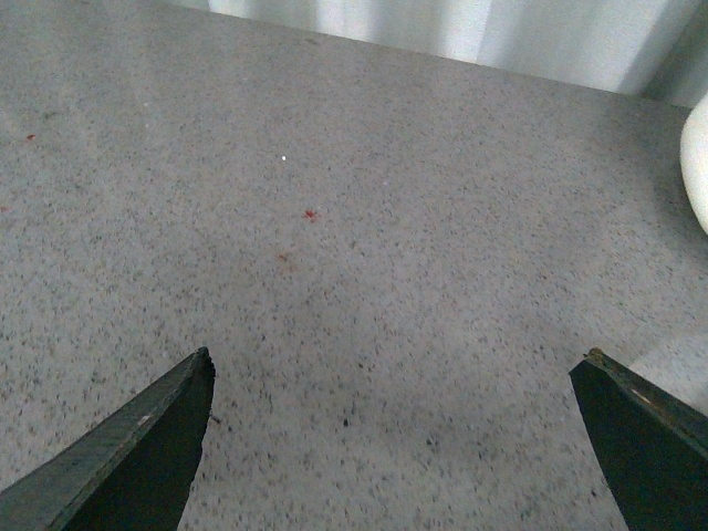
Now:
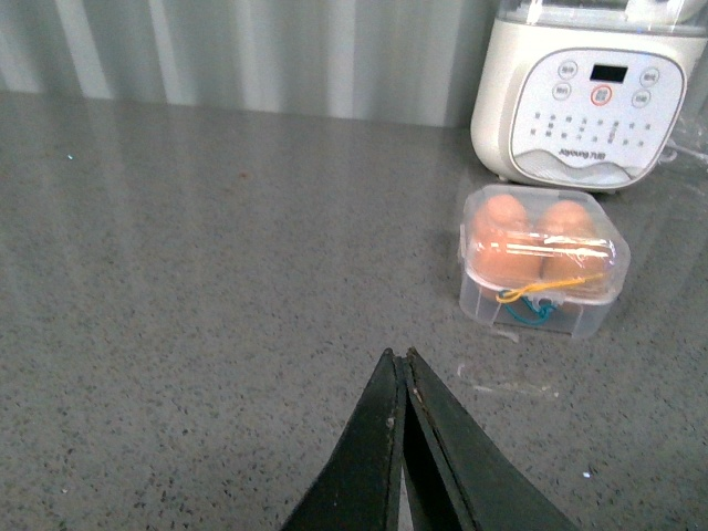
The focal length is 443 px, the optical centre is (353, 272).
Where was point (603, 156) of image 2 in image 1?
out of view
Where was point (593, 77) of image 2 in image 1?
out of view
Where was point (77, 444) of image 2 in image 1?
out of view
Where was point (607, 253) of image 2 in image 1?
out of view
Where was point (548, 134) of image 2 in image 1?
out of view
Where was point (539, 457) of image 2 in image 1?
out of view
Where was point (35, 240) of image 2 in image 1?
out of view
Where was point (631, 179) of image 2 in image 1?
out of view
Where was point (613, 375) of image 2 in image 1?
out of view
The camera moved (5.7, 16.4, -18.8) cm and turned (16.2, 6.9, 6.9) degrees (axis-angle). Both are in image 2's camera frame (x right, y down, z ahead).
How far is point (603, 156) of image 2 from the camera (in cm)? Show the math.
Same point in image 1: out of view, so can't triangulate
Depth: about 45.4 cm
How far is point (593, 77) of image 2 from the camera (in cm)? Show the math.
Same point in image 1: out of view, so can't triangulate
Depth: about 42.0 cm
